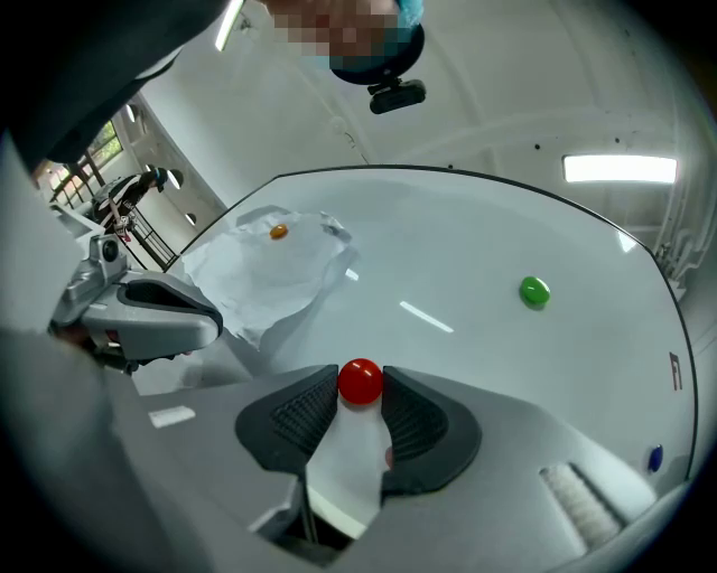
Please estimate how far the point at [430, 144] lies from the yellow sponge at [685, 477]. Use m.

I don't see the yellow sponge anywhere in the frame.

